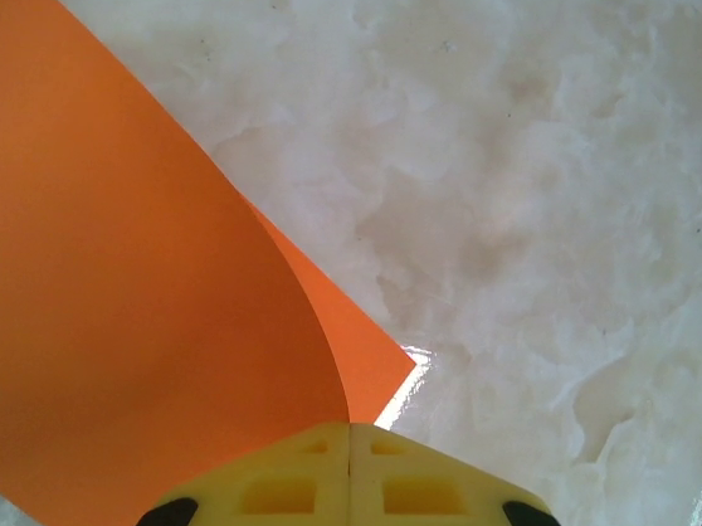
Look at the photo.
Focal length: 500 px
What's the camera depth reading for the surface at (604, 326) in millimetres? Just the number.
199
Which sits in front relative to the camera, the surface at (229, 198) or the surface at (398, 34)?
surface at (229, 198)
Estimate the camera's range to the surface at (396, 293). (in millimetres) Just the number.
165
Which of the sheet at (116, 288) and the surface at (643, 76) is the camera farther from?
surface at (643, 76)
